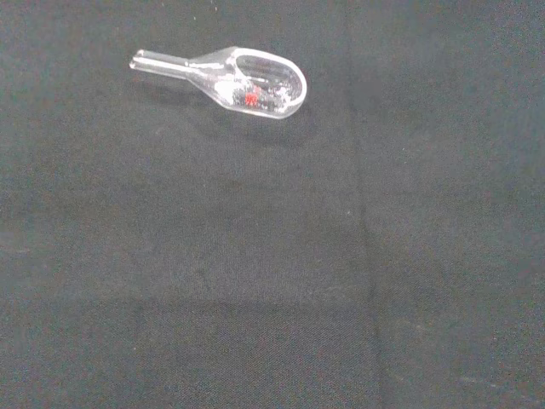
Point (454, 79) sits 0.36 m from the camera.
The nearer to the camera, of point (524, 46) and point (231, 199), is point (231, 199).
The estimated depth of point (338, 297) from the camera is 0.27 m.
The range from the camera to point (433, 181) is 0.32 m.
